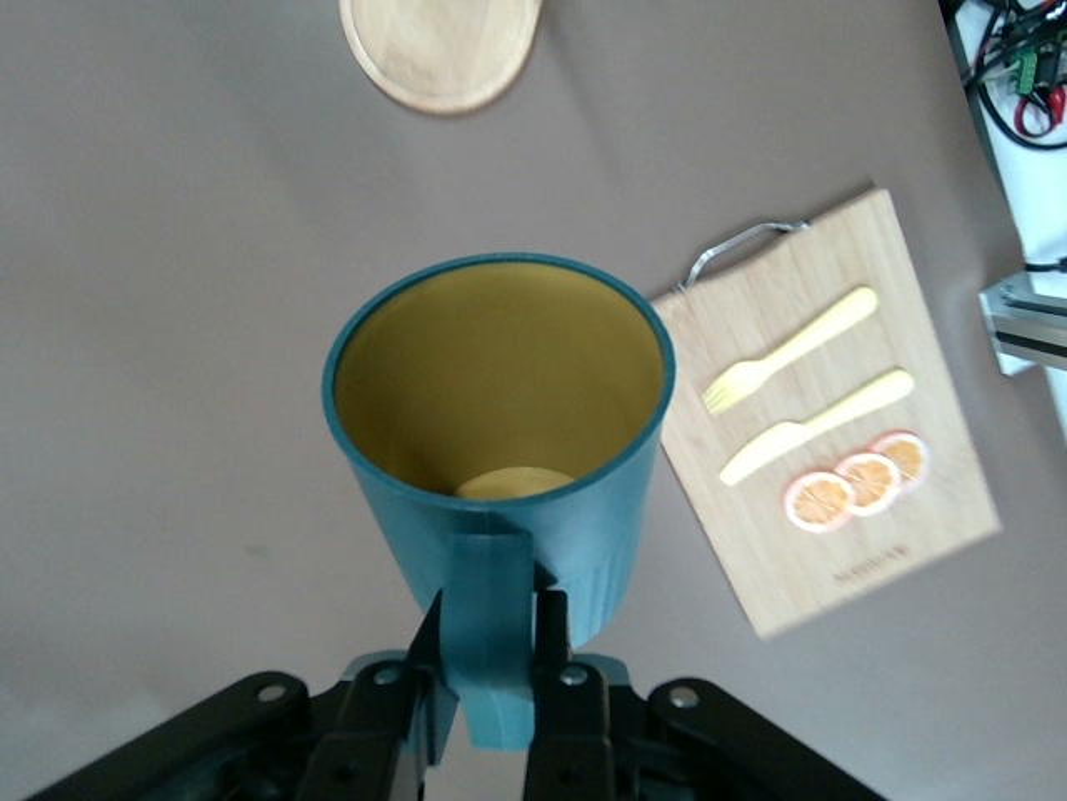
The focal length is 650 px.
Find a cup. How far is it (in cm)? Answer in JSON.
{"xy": [497, 387], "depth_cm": 21.5}
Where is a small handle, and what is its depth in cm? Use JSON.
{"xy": [894, 384], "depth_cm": 52.9}
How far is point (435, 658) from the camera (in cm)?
12.9
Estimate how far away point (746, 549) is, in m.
0.57
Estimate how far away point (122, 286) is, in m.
0.50
